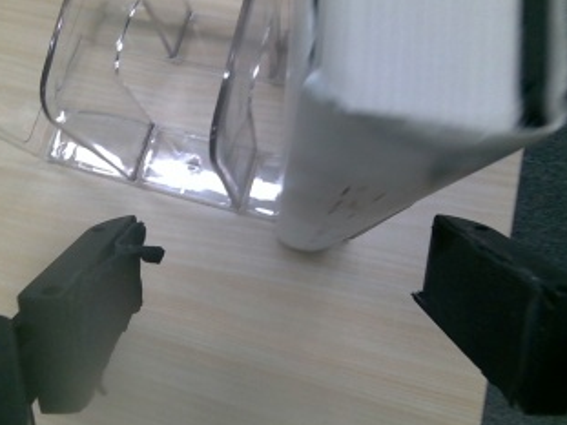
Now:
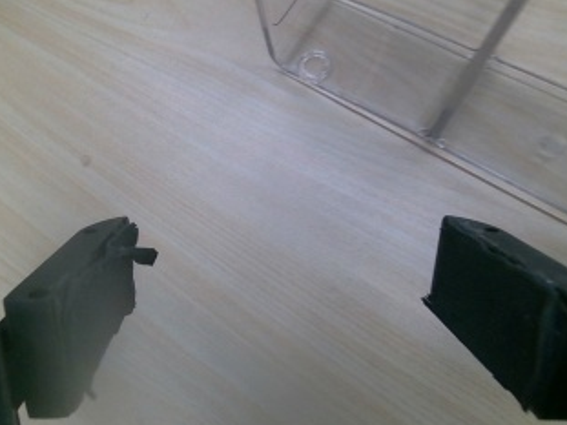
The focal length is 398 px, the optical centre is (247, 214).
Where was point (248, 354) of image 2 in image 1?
hidden
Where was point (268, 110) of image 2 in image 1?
[46, 187]
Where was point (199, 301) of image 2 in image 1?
hidden
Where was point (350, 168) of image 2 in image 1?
[100, 208]
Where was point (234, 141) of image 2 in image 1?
[31, 212]
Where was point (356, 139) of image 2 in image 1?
[99, 190]
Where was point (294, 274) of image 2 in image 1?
hidden
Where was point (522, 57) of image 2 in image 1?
[173, 120]
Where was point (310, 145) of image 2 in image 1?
[75, 201]
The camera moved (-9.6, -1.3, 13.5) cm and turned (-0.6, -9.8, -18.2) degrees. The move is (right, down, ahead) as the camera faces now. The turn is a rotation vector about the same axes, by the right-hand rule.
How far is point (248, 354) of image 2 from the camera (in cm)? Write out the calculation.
Same point in image 1: hidden, so can't triangulate
Depth by eye ≈ 16.7 cm
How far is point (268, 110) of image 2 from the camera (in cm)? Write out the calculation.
Same point in image 1: (46, 187)
Lens distortion: small
Without the rotation = (46, 187) rotated by (0.6, 9.8, 18.2) degrees = (142, 137)
Shift in x = 142 − 268 = -126 px
Pixels from centre = 142 − 247 = -105 px
Depth = (focal length × move right − pixels from centre × move ahead) / shift = (398 × (-9.6) − (-105) × 13.5) / (-126) = (-3820.8 − (-1417.5)) / (-126) = -2403.3 / (-126) = 19.1 cm
